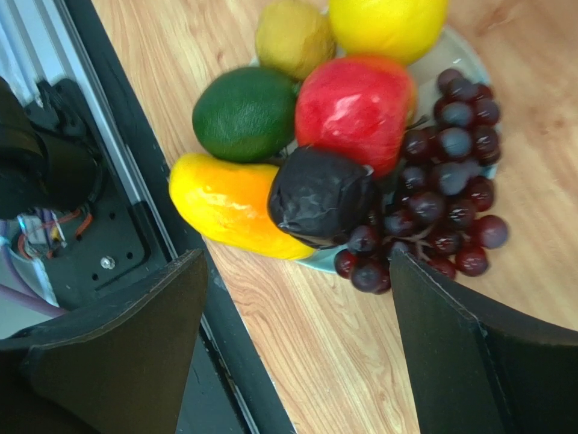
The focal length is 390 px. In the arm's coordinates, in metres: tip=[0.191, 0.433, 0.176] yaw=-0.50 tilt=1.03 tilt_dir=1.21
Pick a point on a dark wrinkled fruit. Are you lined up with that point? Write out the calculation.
Dark wrinkled fruit: at (321, 194)
Spot straight below the gripper: (333, 262)
Gap right in the image ≈ 0.000 m
Gap up in the image ≈ 0.036 m
Image right, in the arm's axes = (cos(yaw), sin(yaw)) = (cos(-0.50), sin(-0.50)) = (0.878, -0.479)
Image up, in the arm's axes = (-sin(yaw), cos(yaw)) = (0.479, 0.878)
Move = gap right × image right + gap up × image up = 0.000 × (0.878, -0.479) + 0.036 × (0.479, 0.878) = (0.017, 0.032) m
Target = tip + move = (0.191, 0.433) + (0.017, 0.032) = (0.208, 0.465) m
Distance to move = √(0.017² + 0.032²) = 0.036 m
Lined up (within 0.02 m)? 0.036 ≥ 0.02, so no
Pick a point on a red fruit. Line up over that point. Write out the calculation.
Red fruit: at (354, 100)
Spot straight below the gripper: (333, 262)
Gap right in the image ≈ 0.018 m
Gap up in the image ≈ 0.091 m
Image right, in the arm's axes = (cos(yaw), sin(yaw)) = (cos(-0.50), sin(-0.50)) = (0.878, -0.479)
Image up, in the arm's axes = (-sin(yaw), cos(yaw)) = (0.479, 0.878)
Move = gap right × image right + gap up × image up = 0.018 × (0.878, -0.479) + 0.091 × (0.479, 0.878) = (0.059, 0.071) m
Target = tip + move = (0.191, 0.433) + (0.059, 0.071) = (0.250, 0.504) m
Distance to move = √(0.059² + 0.071²) = 0.092 m
Lined up already (within 0.02 m)? 0.092 ≥ 0.02, so no
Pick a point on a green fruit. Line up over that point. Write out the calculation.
Green fruit: at (246, 113)
Spot straight below the gripper: (333, 262)
Gap right in the image ≈ -0.053 m
Gap up in the image ≈ 0.097 m
Image right, in the arm's axes = (cos(yaw), sin(yaw)) = (cos(-0.50), sin(-0.50)) = (0.878, -0.479)
Image up, in the arm's axes = (-sin(yaw), cos(yaw)) = (0.479, 0.878)
Move = gap right × image right + gap up × image up = -0.053 × (0.878, -0.479) + 0.097 × (0.479, 0.878) = (0.000, 0.111) m
Target = tip + move = (0.191, 0.433) + (0.000, 0.111) = (0.191, 0.544) m
Distance to move = √(0.000² + 0.111²) = 0.111 m
Lined up already (within 0.02 m)? 0.111 ≥ 0.02, so no
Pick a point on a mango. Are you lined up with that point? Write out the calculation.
Mango: at (221, 203)
Spot straight below the gripper: (333, 262)
Gap right in the image ≈ -0.073 m
Gap up in the image ≈ 0.039 m
Image right, in the arm's axes = (cos(yaw), sin(yaw)) = (cos(-0.50), sin(-0.50)) = (0.878, -0.479)
Image up, in the arm's axes = (-sin(yaw), cos(yaw)) = (0.479, 0.878)
Move = gap right × image right + gap up × image up = -0.073 × (0.878, -0.479) + 0.039 × (0.479, 0.878) = (-0.045, 0.069) m
Target = tip + move = (0.191, 0.433) + (-0.045, 0.069) = (0.146, 0.502) m
Distance to move = √((-0.045)² + 0.069²) = 0.082 m
Lined up (within 0.02 m)? 0.082 ≥ 0.02, so no
